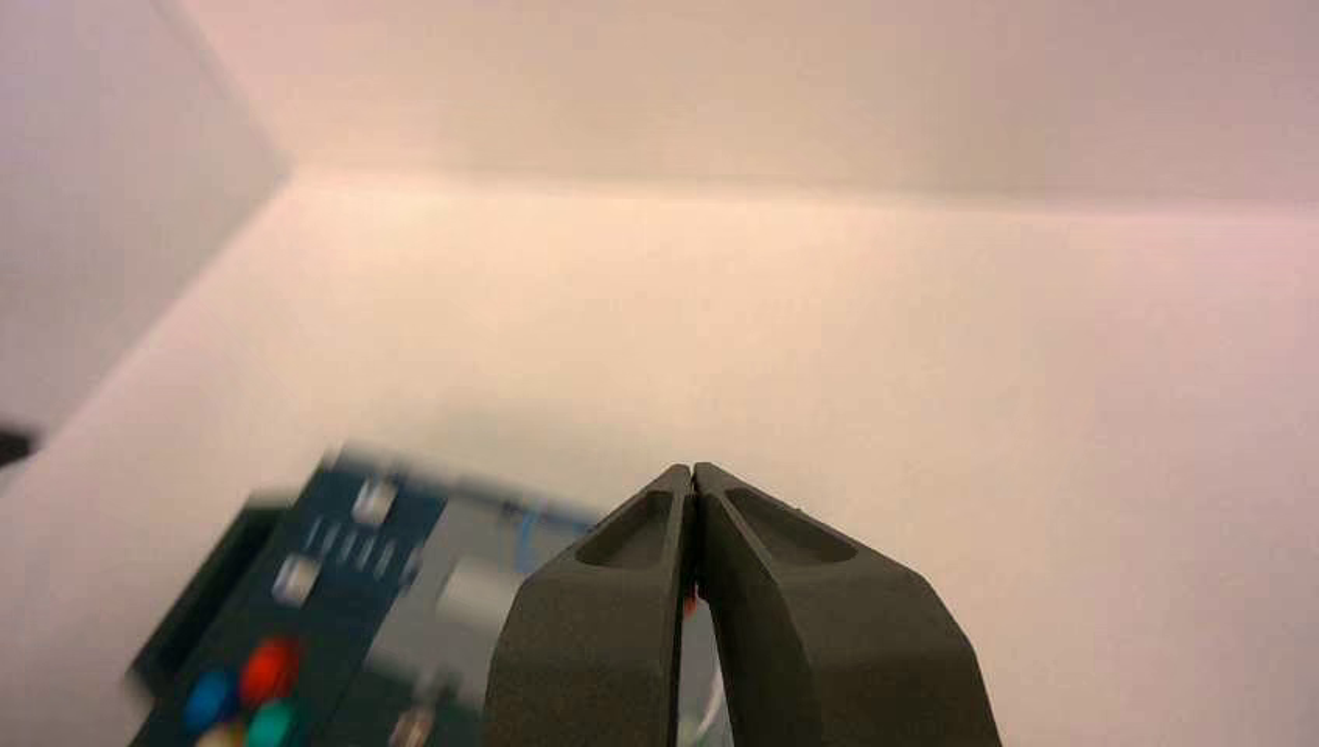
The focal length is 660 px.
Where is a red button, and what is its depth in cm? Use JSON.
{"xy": [272, 665], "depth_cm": 35.7}
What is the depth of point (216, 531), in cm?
53.6
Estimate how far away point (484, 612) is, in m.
0.358
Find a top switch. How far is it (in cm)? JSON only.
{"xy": [377, 490], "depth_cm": 41.9}
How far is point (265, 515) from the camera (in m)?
0.428
